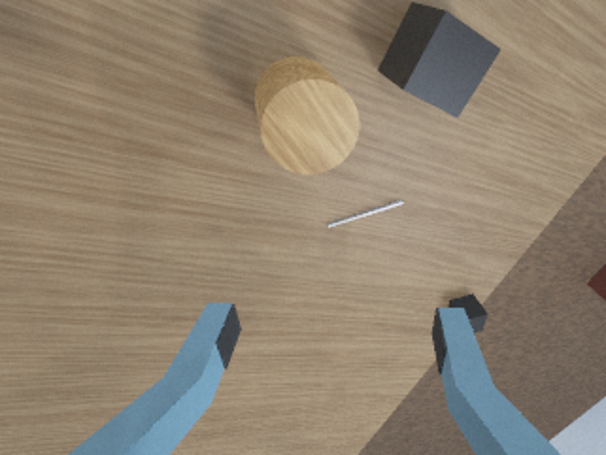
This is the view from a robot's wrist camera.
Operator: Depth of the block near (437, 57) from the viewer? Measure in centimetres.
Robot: I'd estimate 15.5 cm.
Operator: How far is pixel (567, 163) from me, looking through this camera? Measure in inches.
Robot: I'd say 10.1 in.
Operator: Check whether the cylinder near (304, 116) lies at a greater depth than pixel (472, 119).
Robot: no
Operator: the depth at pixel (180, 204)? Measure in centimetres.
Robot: Maybe 22.6 cm.
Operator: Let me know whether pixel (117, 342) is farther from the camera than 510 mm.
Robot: no
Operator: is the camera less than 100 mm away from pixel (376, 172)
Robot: no
